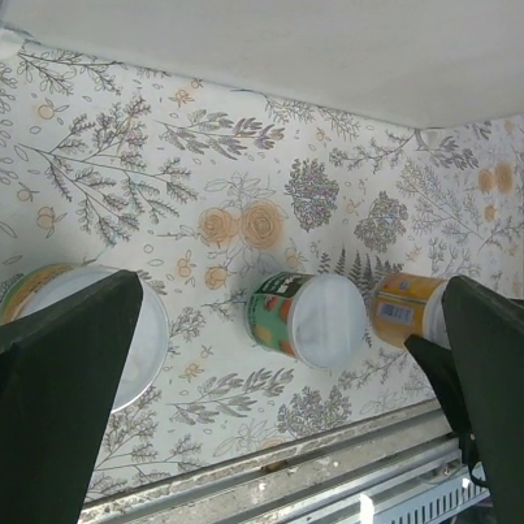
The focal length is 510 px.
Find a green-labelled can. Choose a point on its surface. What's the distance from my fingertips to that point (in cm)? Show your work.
Where the fingertips would meet: pixel (285, 282), depth ≈ 14.9 cm
Green-labelled can: pixel (302, 316), depth ≈ 35.0 cm
Forward = object depth - fingertip depth = 35.0 - 14.9 = 20.1 cm
Right of the fingertips ≈ 0.7 cm
Down from the fingertips ≈ 4.9 cm
Distance = sqrt(forward^2 + right^2 + down^2) = sqrt(20.1^2 + 0.7^2 + 4.9^2) = 20.7 cm
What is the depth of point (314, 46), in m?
0.314
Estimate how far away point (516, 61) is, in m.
0.331
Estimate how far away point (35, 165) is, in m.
0.314
